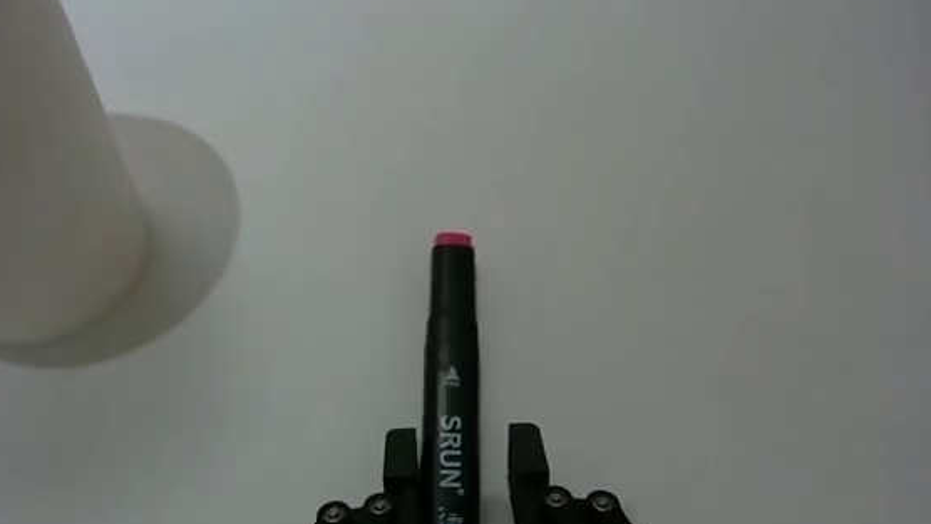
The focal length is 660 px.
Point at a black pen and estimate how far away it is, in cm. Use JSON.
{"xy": [451, 357], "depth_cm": 17.6}
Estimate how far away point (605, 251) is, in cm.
24.0
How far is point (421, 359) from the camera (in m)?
0.217
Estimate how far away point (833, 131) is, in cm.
27.1
